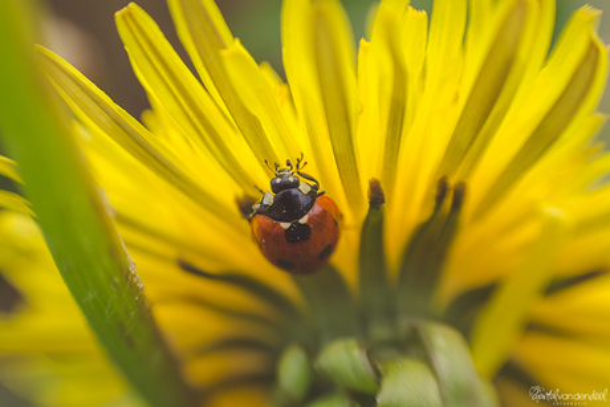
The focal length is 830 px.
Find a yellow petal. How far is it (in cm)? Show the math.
Pixel: (125, 130)
Edge pixels: (40, 51), (235, 224)
Apparent size = √((235 - 40)² + (224 - 51)²) = 261 px
True size ≈ 1.4 cm
Distance = focal length · true size / apparent size = 830 · 1.4 / 261 = 4.5 cm
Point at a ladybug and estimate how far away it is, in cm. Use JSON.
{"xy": [296, 222], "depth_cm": 4.9}
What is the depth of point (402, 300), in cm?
5.1
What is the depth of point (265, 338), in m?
0.054
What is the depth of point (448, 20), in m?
0.043
